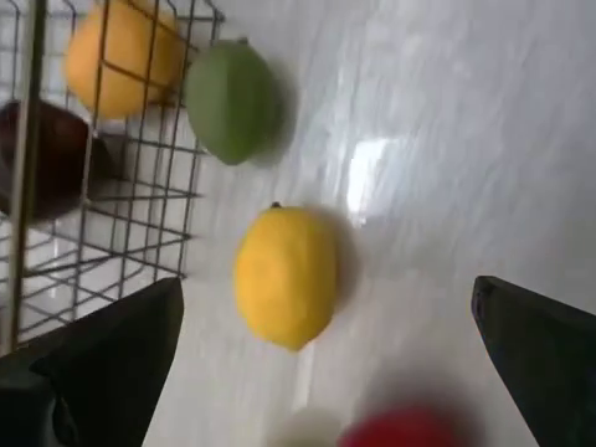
| the yellow lemon @ [286, 276] z-depth | 0.17 m |
| 3D dist the green lime @ [231, 101] to the yellow lemon @ [286, 276] | 0.08 m |
| pixel [121, 288] camera depth | 0.26 m |
| the green lime @ [231, 101] distance to camera | 0.18 m |
| pixel [479, 57] depth estimate | 0.18 m |
| pixel [236, 116] range from camera | 0.18 m |
